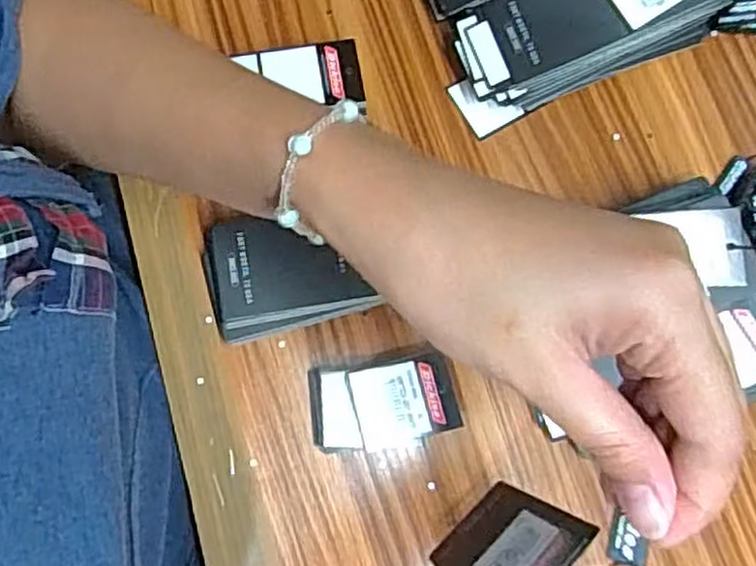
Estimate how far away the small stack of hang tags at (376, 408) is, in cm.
36.3
